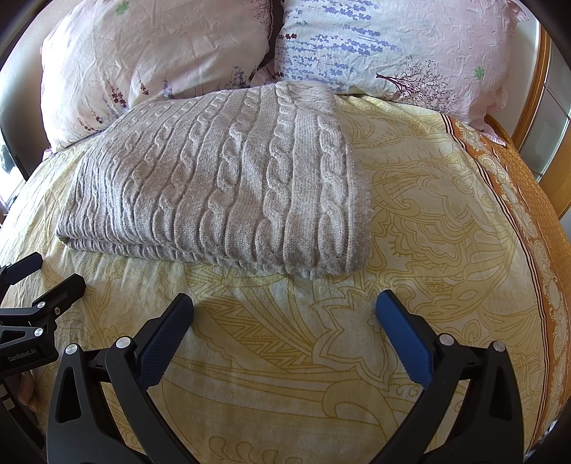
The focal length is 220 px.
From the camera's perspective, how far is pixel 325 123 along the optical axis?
12.0 centimetres

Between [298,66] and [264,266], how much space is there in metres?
0.295

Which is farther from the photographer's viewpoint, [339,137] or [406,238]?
[406,238]

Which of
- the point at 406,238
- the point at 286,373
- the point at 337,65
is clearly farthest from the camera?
the point at 337,65

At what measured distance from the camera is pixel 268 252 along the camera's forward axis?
0.308 ft

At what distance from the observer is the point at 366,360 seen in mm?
92

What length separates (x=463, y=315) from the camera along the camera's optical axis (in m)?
0.099

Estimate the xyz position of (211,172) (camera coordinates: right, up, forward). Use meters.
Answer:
(-0.040, 0.032, 0.112)

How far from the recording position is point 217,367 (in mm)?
91

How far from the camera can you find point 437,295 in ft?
0.360

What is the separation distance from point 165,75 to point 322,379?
1.245ft

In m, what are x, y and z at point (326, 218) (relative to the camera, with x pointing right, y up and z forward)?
(0.017, 0.006, 0.092)

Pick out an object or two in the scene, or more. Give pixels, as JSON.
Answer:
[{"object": "sheet", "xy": [535, 221]}]

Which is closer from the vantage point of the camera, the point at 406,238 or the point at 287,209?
the point at 287,209

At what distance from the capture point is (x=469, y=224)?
0.143m

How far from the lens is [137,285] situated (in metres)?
0.116

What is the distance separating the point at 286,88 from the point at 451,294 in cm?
21.1

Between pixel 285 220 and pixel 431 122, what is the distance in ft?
1.037
